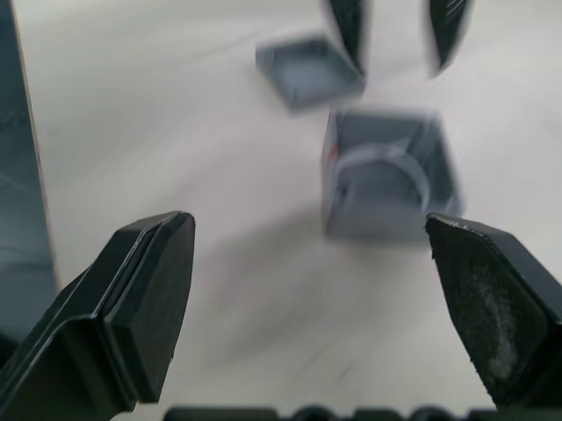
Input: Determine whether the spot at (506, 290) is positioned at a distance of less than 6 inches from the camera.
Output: yes
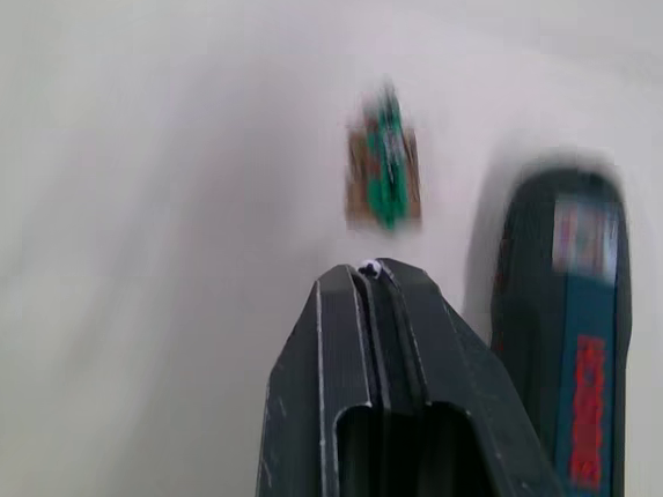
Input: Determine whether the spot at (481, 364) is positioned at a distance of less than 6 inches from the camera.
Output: yes
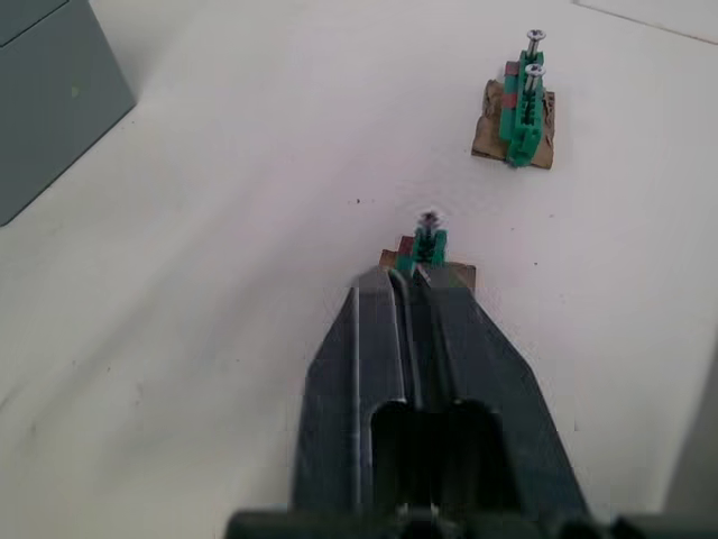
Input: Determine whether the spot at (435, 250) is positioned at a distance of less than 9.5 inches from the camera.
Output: yes
